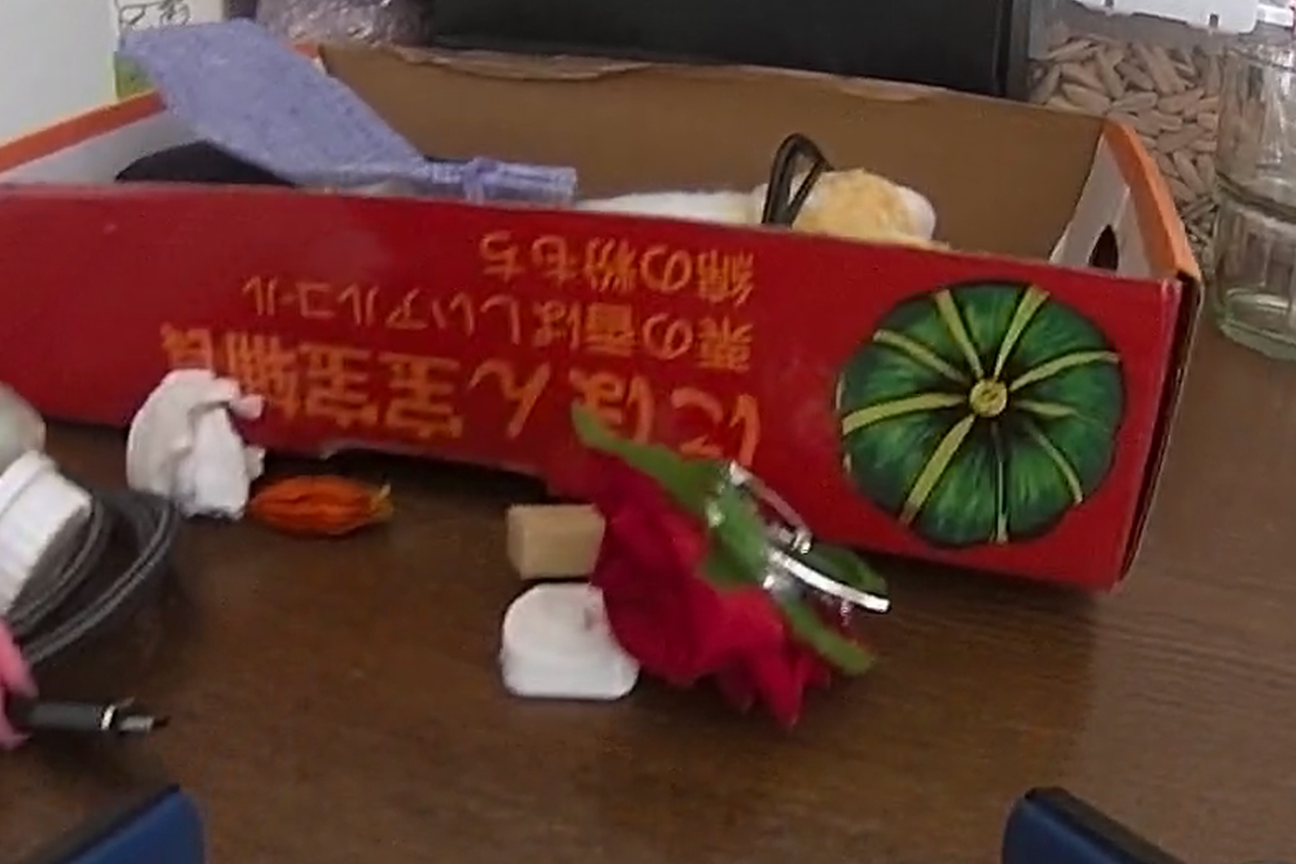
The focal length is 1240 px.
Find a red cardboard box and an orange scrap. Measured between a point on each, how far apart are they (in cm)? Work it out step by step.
Red cardboard box: at (555, 321), depth ≈ 26.1 cm
Orange scrap: at (323, 504), depth ≈ 28.5 cm
Difference across the image ≈ 6.8 cm
Depth difference = 28.5 - 26.1 = 2.4 cm
Distance = √(difference across the image² + depth difference²) = √(6.8² + 2.4²) = 7.2 cm
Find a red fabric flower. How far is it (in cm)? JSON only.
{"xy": [712, 595], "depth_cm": 21.1}
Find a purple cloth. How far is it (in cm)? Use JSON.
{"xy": [290, 115], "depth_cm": 35.2}
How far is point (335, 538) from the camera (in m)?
0.287
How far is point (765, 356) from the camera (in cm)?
25.0
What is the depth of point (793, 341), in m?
0.247
